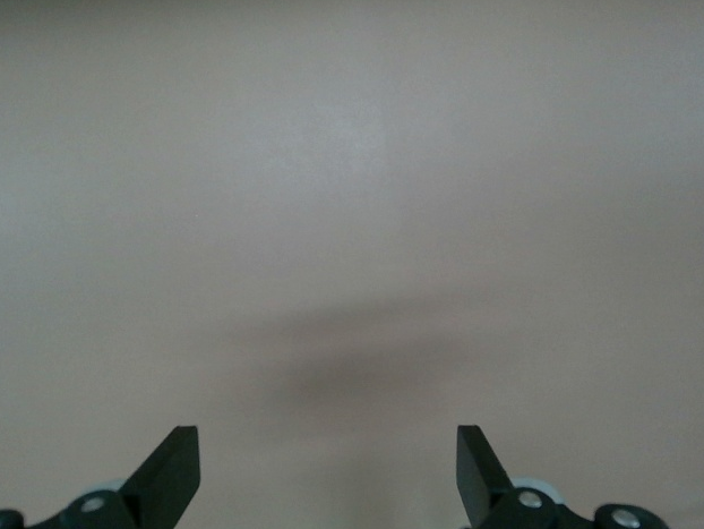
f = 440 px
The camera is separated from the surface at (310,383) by 62.9 centimeters.
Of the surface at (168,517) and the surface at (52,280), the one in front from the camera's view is the surface at (168,517).
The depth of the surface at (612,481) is 65.0 centimeters.
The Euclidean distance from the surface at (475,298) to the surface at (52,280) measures 59.0 centimeters.
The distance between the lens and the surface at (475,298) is 61.2 centimeters.
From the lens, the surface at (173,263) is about 60.5 centimeters away.
